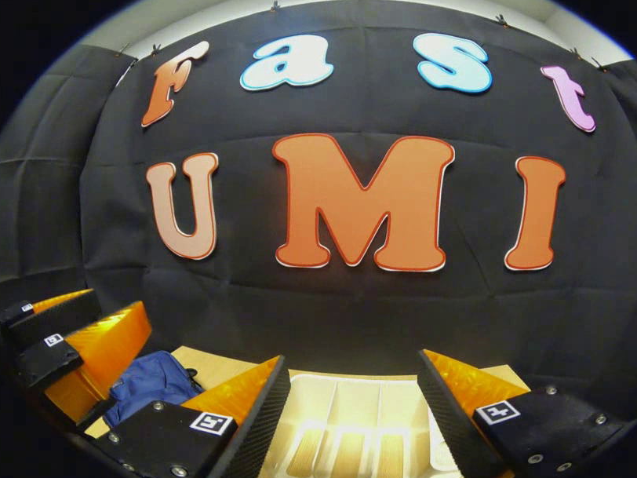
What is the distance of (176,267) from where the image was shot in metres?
0.626

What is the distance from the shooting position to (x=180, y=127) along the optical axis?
1.712ft

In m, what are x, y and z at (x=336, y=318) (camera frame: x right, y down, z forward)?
(0.041, 0.210, 0.558)

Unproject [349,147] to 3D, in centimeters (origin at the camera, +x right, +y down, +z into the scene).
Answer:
(5.6, -19.8, 44.9)

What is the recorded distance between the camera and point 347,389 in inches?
14.51

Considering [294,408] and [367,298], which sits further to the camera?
[367,298]

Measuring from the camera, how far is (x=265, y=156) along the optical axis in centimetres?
49.0

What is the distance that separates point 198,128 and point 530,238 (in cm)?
83.6

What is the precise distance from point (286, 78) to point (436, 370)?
61.5 centimetres

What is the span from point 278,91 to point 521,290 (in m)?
0.769

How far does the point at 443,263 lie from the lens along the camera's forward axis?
0.468 meters

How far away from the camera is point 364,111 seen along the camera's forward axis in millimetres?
429

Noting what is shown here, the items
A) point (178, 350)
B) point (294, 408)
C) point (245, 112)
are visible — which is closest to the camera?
point (294, 408)

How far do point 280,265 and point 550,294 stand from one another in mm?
702

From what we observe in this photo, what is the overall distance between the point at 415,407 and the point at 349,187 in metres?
0.494

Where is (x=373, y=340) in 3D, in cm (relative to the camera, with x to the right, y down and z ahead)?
(13.2, 28.2, 55.9)

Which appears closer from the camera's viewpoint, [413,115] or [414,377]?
[413,115]

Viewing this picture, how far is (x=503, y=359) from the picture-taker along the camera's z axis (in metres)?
0.510

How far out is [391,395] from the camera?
0.349 m

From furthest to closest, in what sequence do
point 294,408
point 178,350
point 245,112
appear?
point 178,350 > point 245,112 > point 294,408

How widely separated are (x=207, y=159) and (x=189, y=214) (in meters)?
0.163

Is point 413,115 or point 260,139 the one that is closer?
point 413,115

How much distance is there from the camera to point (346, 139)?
447 millimetres
